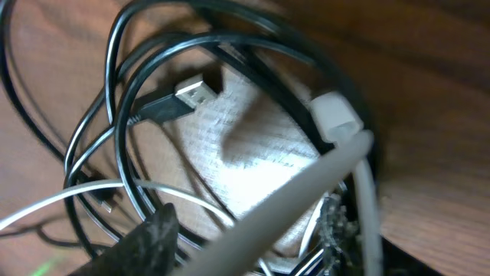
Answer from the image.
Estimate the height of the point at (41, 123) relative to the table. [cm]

Its height is 0.0 centimeters.

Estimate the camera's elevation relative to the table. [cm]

It's 9.0 centimeters up.

